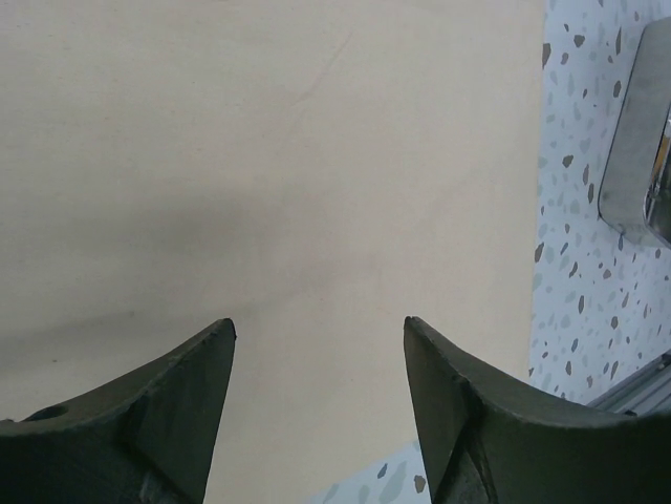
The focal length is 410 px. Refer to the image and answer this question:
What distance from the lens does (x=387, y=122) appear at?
252 mm

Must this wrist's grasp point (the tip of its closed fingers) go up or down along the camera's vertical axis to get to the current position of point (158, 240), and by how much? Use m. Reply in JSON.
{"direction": "up", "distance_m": 0.031}

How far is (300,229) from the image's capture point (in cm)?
22.8

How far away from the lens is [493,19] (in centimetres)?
29.3

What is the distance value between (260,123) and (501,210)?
0.700 feet

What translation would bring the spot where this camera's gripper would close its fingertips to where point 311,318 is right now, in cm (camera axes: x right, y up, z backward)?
(-1.0, -1.3, -9.2)

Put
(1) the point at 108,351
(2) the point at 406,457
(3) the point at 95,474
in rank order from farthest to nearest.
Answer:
(2) the point at 406,457, (1) the point at 108,351, (3) the point at 95,474

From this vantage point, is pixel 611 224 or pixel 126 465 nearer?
pixel 126 465

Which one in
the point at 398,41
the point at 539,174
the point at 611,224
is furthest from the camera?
the point at 611,224

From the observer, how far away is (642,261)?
52.0 centimetres

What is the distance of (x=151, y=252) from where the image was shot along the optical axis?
186mm

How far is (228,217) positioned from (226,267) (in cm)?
2.5

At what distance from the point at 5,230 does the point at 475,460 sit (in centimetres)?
18.0

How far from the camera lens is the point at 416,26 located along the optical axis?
0.254 meters

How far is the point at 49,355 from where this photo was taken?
0.554 ft

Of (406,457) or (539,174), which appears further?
(539,174)

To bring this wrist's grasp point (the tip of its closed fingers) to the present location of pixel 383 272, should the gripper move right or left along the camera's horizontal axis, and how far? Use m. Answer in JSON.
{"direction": "right", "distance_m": 0.035}

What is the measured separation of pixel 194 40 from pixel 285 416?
20.3cm

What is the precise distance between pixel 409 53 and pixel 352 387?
21.6 cm

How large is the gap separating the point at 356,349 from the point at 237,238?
108 mm

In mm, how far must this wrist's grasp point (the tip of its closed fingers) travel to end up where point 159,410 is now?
71

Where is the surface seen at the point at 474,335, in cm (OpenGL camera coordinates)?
(10.8, -6.5, -33.4)

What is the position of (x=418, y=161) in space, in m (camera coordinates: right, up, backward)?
(0.051, 0.062, -0.270)

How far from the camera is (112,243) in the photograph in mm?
176

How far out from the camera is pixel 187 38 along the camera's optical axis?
0.182 meters

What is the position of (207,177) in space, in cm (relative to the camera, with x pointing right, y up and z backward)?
(-6.5, 3.7, -19.5)

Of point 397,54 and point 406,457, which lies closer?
point 397,54
